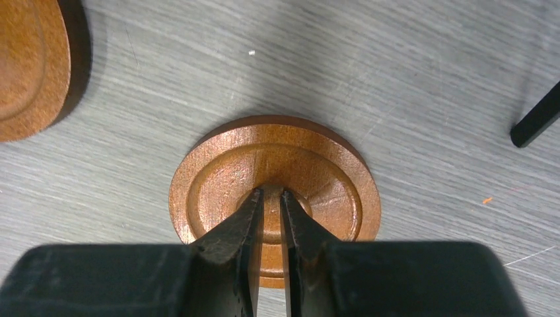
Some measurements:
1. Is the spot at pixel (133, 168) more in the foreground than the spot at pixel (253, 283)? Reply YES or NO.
NO
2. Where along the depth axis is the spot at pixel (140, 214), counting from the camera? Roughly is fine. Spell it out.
One hundred sixty-seven millimetres
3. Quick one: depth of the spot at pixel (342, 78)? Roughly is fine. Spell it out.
One hundred twenty millimetres
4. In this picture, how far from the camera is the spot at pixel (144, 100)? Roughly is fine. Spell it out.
One hundred thirty millimetres
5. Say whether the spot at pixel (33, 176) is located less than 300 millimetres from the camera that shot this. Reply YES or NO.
YES
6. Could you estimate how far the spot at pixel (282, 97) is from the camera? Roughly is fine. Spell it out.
One hundred twenty-six millimetres
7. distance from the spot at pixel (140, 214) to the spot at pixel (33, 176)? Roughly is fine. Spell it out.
Sixty-one millimetres
